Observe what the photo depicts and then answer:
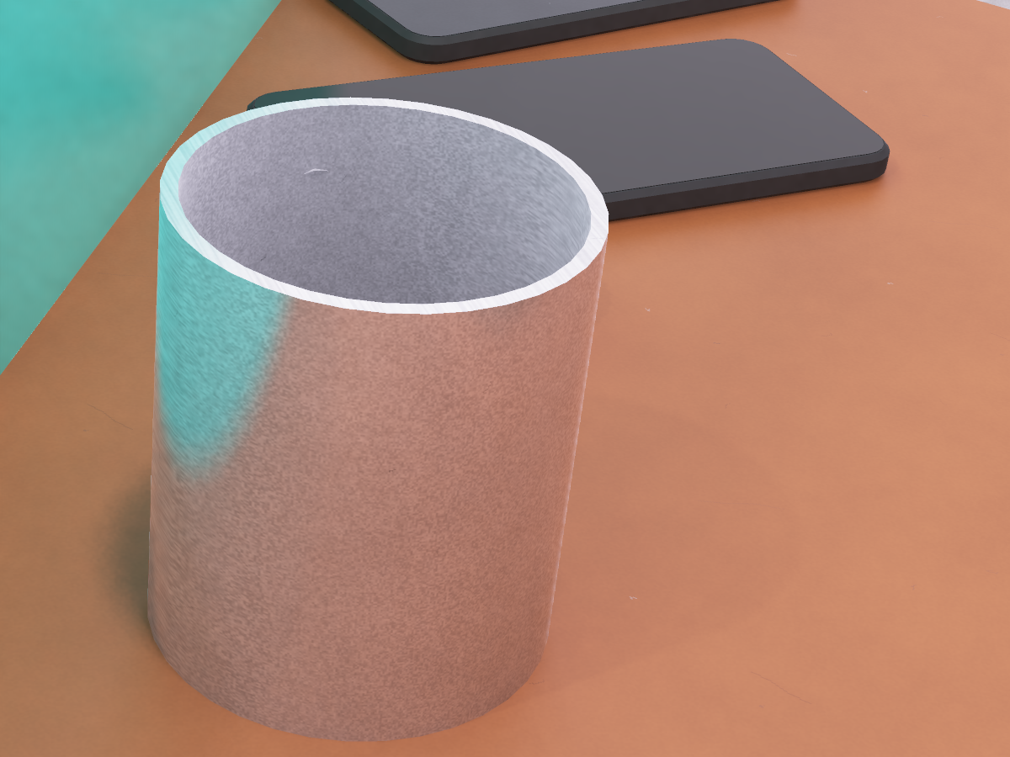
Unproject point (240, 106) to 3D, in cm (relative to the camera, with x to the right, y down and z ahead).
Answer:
(-6.9, -7.1, 60.3)

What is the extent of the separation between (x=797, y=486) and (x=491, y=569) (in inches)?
4.39

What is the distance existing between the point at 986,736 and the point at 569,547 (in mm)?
89

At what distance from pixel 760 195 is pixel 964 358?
0.263ft

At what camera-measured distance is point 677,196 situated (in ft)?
1.886

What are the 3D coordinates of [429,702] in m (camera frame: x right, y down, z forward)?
(-0.013, 0.056, 0.400)

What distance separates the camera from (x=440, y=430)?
36.8cm

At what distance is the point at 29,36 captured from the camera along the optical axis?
1.516 ft

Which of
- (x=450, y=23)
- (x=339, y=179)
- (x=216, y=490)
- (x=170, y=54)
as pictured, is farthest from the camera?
(x=450, y=23)

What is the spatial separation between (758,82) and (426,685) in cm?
28.1

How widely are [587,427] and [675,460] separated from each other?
21mm

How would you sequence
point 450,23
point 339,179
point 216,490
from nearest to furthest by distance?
1. point 216,490
2. point 339,179
3. point 450,23

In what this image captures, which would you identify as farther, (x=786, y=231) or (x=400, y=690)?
(x=786, y=231)

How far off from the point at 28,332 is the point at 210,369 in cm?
13.8

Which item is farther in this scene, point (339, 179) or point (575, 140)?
point (575, 140)

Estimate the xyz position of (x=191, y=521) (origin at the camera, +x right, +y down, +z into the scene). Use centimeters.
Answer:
(-5.3, 2.4, 39.0)

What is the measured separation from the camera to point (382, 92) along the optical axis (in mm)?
600

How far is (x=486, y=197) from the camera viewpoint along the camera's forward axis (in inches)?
16.47

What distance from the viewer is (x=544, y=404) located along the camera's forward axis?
1.244 ft

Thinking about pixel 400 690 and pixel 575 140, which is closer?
pixel 400 690

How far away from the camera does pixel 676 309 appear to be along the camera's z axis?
1.766 ft

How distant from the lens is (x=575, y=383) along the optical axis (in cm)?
38.7

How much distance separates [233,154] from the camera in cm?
40.4
